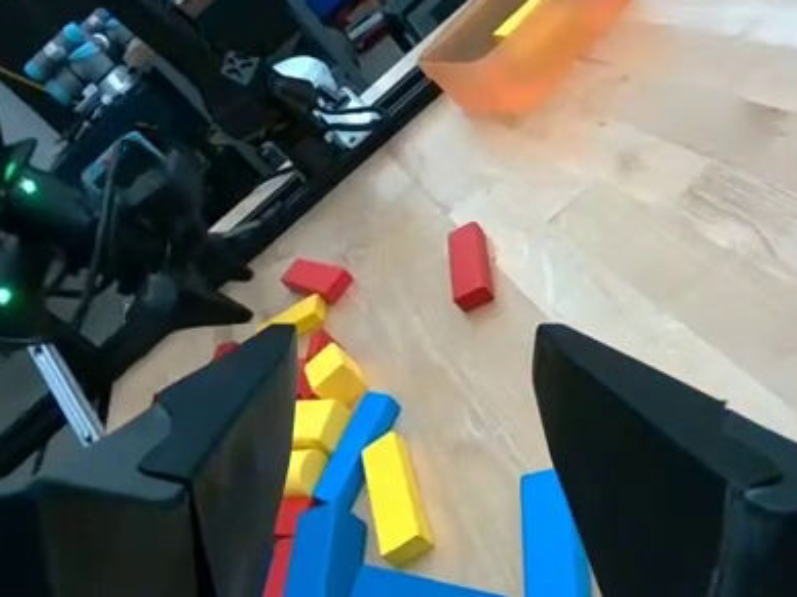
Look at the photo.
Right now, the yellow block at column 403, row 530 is 278 millimetres from the gripper tips.
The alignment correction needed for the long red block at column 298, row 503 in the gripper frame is 48 millimetres left and 248 millimetres down.
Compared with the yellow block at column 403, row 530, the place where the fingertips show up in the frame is higher.
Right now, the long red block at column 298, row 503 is 342 millimetres from the gripper tips.
